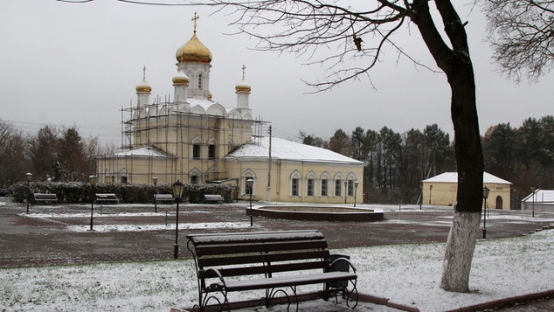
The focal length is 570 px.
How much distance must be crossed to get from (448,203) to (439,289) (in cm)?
5299

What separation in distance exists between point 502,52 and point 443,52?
673 cm

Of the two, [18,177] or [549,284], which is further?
[18,177]

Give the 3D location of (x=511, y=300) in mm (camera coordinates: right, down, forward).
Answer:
(3592, 2211, 8805)

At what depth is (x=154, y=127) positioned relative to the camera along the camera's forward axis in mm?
55219

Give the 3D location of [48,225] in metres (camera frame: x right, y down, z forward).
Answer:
(-9.02, 2.75, 22.69)

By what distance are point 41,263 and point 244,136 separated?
4547cm

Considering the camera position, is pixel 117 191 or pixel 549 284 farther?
pixel 117 191

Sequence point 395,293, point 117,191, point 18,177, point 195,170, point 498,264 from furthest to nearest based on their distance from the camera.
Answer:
point 18,177, point 195,170, point 117,191, point 498,264, point 395,293

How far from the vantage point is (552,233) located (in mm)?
22484

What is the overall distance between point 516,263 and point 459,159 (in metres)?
4.37

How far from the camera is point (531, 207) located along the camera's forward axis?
59.5 meters

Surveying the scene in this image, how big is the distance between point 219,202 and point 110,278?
3504 cm

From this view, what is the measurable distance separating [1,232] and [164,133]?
35139 mm

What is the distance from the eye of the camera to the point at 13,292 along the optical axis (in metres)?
8.34

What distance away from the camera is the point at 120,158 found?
50.8m

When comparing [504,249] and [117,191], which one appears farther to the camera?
[117,191]

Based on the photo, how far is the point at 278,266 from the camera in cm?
780

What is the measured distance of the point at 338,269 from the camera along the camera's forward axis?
27.6ft

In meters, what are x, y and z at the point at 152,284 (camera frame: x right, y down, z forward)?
(-2.00, 2.07, 9.26)

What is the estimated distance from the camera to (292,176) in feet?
176

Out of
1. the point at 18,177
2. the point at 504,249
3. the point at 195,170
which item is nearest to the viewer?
the point at 504,249

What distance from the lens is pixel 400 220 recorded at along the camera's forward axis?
103 feet
